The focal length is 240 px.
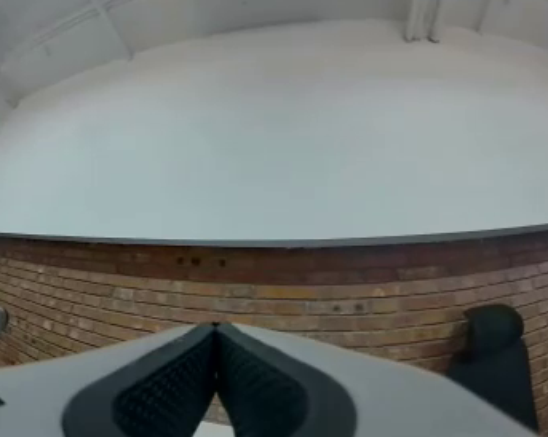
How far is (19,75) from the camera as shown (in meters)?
1.421

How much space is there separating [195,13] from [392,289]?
212.5 centimetres

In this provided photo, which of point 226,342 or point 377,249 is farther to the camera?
point 377,249

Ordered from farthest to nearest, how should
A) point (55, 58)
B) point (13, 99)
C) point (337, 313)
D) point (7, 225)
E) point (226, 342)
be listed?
point (13, 99), point (55, 58), point (7, 225), point (337, 313), point (226, 342)

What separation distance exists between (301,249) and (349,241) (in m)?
0.197

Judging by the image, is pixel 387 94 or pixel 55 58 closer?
pixel 387 94

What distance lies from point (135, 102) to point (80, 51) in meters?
1.140

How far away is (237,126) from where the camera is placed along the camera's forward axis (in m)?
1.107

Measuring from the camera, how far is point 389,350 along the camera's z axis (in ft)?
2.684

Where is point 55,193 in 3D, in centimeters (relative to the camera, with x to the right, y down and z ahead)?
(-124.7, -13.5, 102.1)

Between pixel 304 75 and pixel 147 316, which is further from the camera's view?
pixel 304 75

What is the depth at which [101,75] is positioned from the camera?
1.514 meters

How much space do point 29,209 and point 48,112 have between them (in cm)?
111.2

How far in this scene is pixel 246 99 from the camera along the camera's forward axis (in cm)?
118.6

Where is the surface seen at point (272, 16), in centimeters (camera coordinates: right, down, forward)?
(6.2, -149.7, 148.8)

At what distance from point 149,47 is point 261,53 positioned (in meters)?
1.042

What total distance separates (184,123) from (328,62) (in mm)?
908

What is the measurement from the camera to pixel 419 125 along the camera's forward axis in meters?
1.053

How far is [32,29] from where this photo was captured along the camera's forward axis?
1109mm

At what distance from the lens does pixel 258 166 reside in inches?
39.48

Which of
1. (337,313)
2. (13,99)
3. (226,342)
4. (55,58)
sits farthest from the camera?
(13,99)

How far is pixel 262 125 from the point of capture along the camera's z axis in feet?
3.606

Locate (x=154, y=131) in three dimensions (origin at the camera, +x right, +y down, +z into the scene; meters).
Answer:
(-0.636, -0.479, 1.144)
